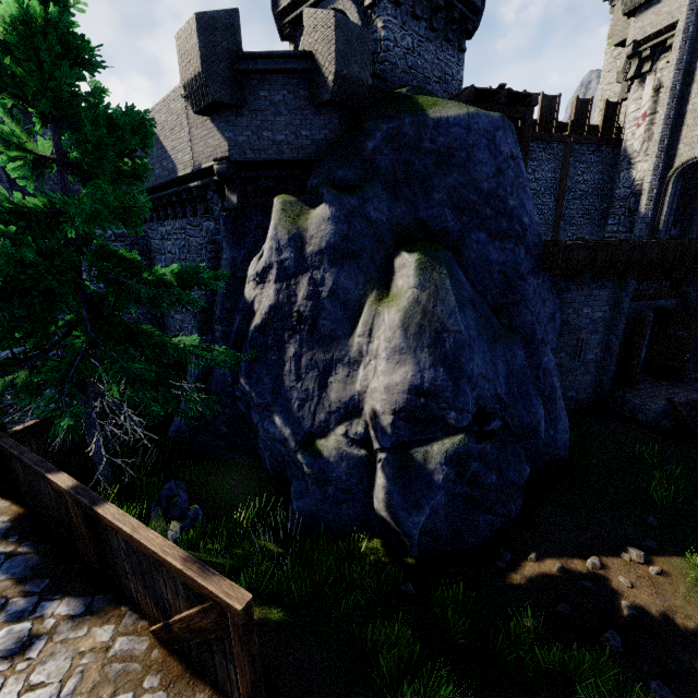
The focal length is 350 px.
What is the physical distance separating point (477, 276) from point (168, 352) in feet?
25.0

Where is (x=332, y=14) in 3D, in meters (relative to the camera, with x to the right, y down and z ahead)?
(-0.41, -8.18, 8.54)

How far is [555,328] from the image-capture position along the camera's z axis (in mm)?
10555

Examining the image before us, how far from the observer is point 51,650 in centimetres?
402

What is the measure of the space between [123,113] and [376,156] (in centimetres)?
596

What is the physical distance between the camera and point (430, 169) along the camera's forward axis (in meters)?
9.64

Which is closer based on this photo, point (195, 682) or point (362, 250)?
point (195, 682)

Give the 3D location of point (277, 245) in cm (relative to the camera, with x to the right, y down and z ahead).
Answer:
(-182, -263, 889)

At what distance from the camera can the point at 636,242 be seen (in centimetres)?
1116

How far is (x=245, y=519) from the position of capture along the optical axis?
7344 mm

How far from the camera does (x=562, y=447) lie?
9766mm

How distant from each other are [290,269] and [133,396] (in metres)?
4.79

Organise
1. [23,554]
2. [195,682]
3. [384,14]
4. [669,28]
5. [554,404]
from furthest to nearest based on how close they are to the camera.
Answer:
1. [669,28]
2. [384,14]
3. [554,404]
4. [23,554]
5. [195,682]

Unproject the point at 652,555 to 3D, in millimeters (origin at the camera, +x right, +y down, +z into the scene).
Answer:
(5929, 4034, 6812)

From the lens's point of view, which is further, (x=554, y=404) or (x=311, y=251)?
(x=554, y=404)

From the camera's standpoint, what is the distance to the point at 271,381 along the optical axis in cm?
847

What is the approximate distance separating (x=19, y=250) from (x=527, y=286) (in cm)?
1079

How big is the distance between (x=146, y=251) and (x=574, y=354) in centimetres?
1972

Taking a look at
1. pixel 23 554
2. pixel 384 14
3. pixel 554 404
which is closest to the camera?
pixel 23 554

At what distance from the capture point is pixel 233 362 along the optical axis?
24.8 feet

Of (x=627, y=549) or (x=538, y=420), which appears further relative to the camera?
(x=538, y=420)

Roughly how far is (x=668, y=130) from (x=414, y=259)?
15.6 meters

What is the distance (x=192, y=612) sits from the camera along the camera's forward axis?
3572 mm
